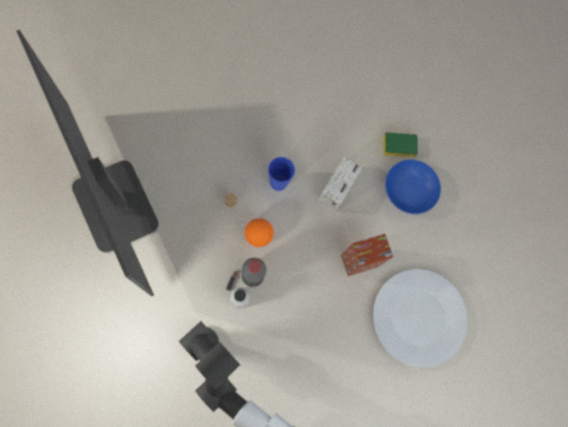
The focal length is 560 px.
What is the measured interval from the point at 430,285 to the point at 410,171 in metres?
0.327

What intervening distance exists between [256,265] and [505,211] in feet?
2.489

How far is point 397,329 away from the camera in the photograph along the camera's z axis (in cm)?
149.8

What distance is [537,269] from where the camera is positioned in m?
1.576

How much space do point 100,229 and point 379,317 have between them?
0.771 metres

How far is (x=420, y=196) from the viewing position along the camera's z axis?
159.7 centimetres

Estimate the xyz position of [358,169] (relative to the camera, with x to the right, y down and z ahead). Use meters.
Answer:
(0.202, -0.119, 1.523)

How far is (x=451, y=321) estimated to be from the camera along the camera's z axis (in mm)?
1510

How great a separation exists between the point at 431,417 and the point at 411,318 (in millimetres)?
254

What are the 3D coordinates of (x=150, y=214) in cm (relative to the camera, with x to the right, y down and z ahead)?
(-35.6, 0.2, 151.5)

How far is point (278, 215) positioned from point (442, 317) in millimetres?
523

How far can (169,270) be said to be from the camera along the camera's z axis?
1491 millimetres

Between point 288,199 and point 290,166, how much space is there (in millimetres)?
109

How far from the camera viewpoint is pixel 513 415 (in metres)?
1.470

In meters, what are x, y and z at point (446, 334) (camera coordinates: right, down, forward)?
(0.434, 0.322, 1.502)

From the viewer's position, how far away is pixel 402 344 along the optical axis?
1485mm

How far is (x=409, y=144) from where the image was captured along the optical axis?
1608 mm

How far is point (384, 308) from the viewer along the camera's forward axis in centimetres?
150.1
